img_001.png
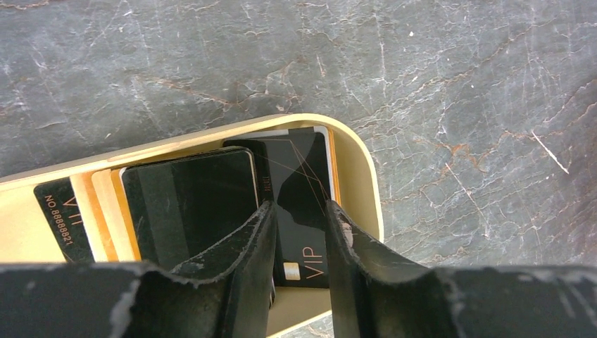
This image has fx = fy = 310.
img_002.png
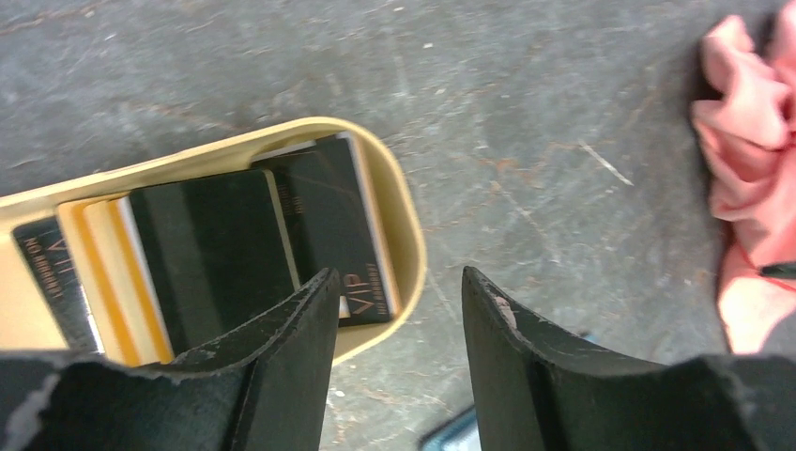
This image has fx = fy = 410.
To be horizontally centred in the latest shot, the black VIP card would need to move right.
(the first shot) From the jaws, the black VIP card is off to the left as seen in the photo.
